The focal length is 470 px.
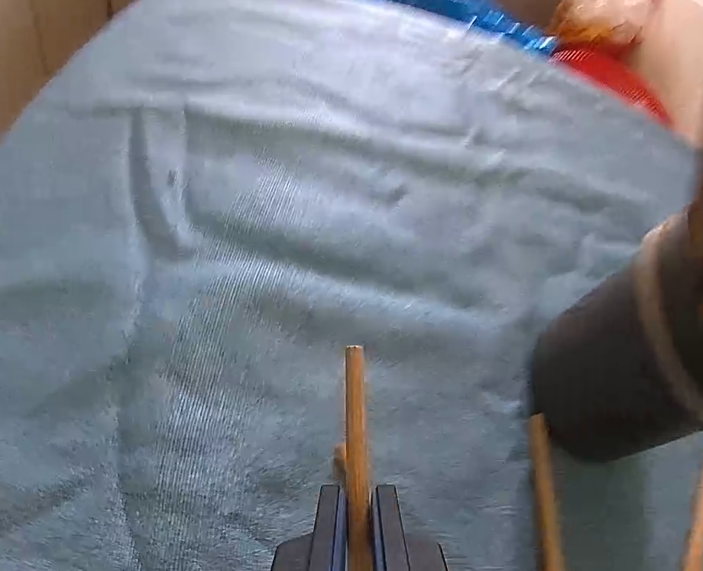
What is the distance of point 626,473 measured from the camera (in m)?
0.194

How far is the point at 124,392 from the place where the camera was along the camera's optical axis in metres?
0.164

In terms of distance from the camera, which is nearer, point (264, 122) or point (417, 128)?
point (264, 122)

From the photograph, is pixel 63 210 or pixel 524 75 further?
pixel 524 75

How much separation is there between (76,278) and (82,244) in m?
0.019

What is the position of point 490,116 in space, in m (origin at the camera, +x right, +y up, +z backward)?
(0.100, 0.128, -0.321)

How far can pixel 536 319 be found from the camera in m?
0.227

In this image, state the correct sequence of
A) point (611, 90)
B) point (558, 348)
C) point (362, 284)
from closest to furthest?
1. point (558, 348)
2. point (362, 284)
3. point (611, 90)

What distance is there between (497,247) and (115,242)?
0.195 metres

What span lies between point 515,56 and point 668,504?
0.397 m

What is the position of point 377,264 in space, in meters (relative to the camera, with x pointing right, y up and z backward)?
(0.012, 0.010, -0.223)

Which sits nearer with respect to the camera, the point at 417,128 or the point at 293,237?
the point at 293,237

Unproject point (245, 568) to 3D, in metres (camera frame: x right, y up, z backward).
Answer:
(-0.038, -0.097, -0.140)

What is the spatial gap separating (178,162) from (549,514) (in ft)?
0.810

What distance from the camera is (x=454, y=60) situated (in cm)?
35.8

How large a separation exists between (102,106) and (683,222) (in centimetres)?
30.0

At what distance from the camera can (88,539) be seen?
0.431 ft

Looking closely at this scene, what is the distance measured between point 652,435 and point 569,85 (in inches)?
14.32

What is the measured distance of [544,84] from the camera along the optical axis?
1.247 ft

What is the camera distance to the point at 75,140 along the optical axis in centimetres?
23.0

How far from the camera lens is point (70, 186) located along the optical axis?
0.212 metres

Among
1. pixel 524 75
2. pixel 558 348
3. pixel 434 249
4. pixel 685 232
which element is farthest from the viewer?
pixel 524 75

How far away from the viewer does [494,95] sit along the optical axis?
340 mm
